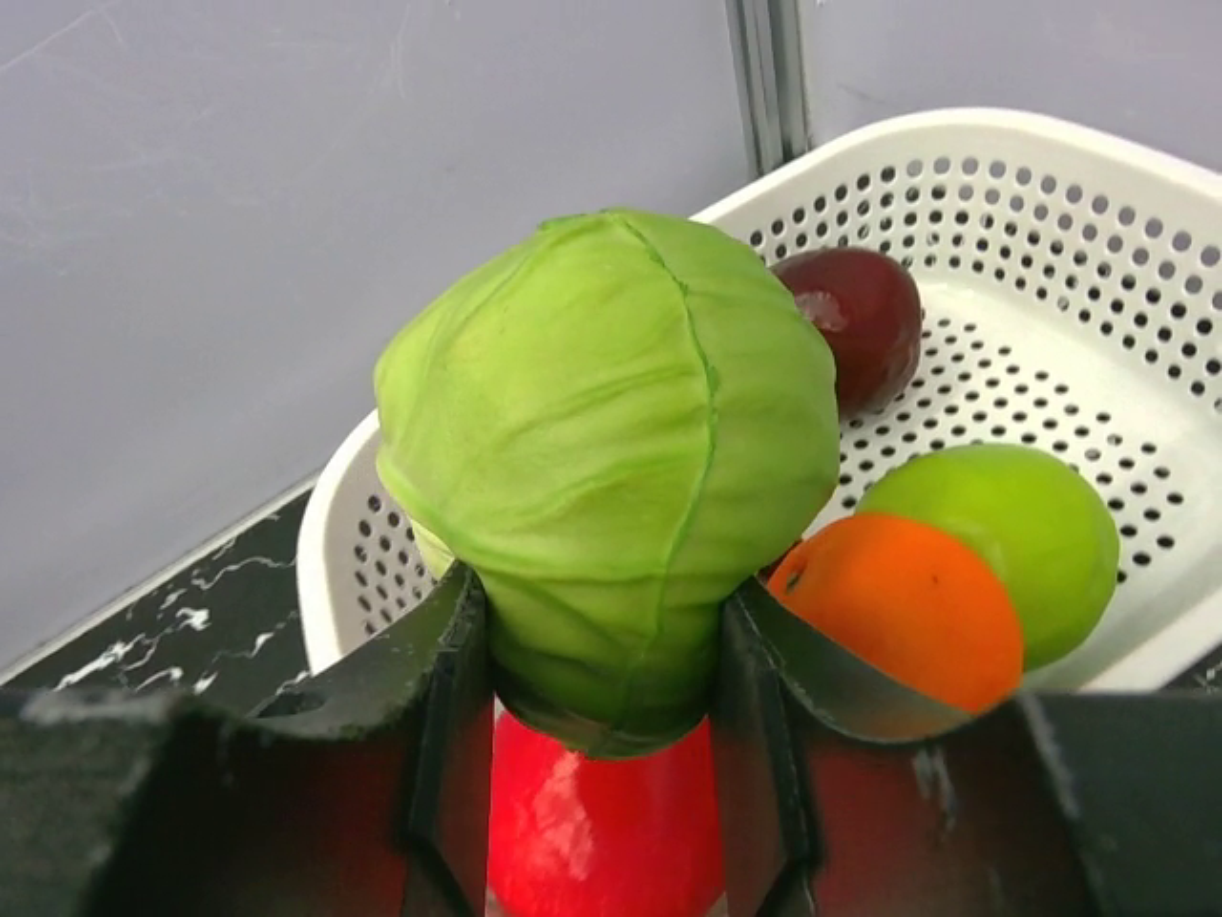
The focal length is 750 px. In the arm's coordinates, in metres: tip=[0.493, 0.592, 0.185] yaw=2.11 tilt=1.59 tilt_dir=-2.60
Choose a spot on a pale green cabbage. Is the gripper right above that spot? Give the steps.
Pale green cabbage: pixel (611, 440)
Where the gripper would land: (609, 564)
Gap right in the picture ~ 0.013 m
Gap up in the picture ~ -0.012 m, after correcting for the viewing angle (in raw pixels, the point is above the landing spot)
Picture right, in the arm's axes = (cos(yaw), sin(yaw)) = (cos(2.11), sin(2.11)) = (-0.513, 0.858)
Picture up, in the arm's axes = (-sin(yaw), cos(yaw)) = (-0.858, -0.513)
Move = gap right * picture right + gap up * picture up = 0.013 * (-0.513, 0.858) + (-0.012) * (-0.858, -0.513) = (0.004, 0.017) m
New position = tip + move = (0.493, 0.592) + (0.004, 0.017) = (0.497, 0.609) m
Length of the move = sqrt(0.004**2 + 0.017**2) = 0.017 m
Lined up (within 0.02 m)? 0.017 < 0.02, so yes
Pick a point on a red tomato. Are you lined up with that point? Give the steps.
Red tomato: pixel (602, 824)
Where the gripper would land: (609, 564)
Gap right in the picture ~ -0.020 m
Gap up in the picture ~ -0.029 m
Picture right, in the arm's axes = (cos(yaw), sin(yaw)) = (cos(2.11), sin(2.11)) = (-0.513, 0.858)
Picture up, in the arm's axes = (-sin(yaw), cos(yaw)) = (-0.858, -0.513)
Move = gap right * picture right + gap up * picture up = -0.020 * (-0.513, 0.858) + (-0.029) * (-0.858, -0.513) = (0.035, -0.002) m
New position = tip + move = (0.493, 0.592) + (0.035, -0.002) = (0.528, 0.590) m
Length of the move = sqrt(0.035**2 + (-0.002)**2) = 0.035 m
Lined up (within 0.02 m)? 0.035 >= 0.02, so no
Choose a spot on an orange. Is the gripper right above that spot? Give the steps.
Orange: pixel (898, 602)
Where the gripper would land: (609, 564)
Gap right in the picture ~ 0.060 m
Gap up in the picture ~ 0.011 m, after correcting for the viewing angle (in raw pixels, the point is below the landing spot)
Picture right, in the arm's axes = (cos(yaw), sin(yaw)) = (cos(2.11), sin(2.11)) = (-0.513, 0.858)
Picture up, in the arm's axes = (-sin(yaw), cos(yaw)) = (-0.858, -0.513)
Move = gap right * picture right + gap up * picture up = 0.060 * (-0.513, 0.858) + 0.011 * (-0.858, -0.513) = (-0.040, 0.046) m
New position = tip + move = (0.493, 0.592) + (-0.040, 0.046) = (0.453, 0.638) m
Length of the move = sqrt((-0.040)**2 + 0.046**2) = 0.061 m
Lined up (within 0.02 m)? 0.061 >= 0.02, so no
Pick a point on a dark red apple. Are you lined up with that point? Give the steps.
Dark red apple: pixel (869, 316)
Where the gripper would land: (609, 564)
Gap right in the picture ~ 0.085 m
Gap up in the picture ~ 0.157 m
Picture right, in the arm's axes = (cos(yaw), sin(yaw)) = (cos(2.11), sin(2.11)) = (-0.513, 0.858)
Picture up, in the arm's axes = (-sin(yaw), cos(yaw)) = (-0.858, -0.513)
Move = gap right * picture right + gap up * picture up = 0.085 * (-0.513, 0.858) + 0.157 * (-0.858, -0.513) = (-0.178, -0.008) m
New position = tip + move = (0.493, 0.592) + (-0.178, -0.008) = (0.315, 0.584) m
Length of the move = sqrt((-0.178)**2 + (-0.008)**2) = 0.178 m
Lined up (within 0.02 m)? 0.178 >= 0.02, so no
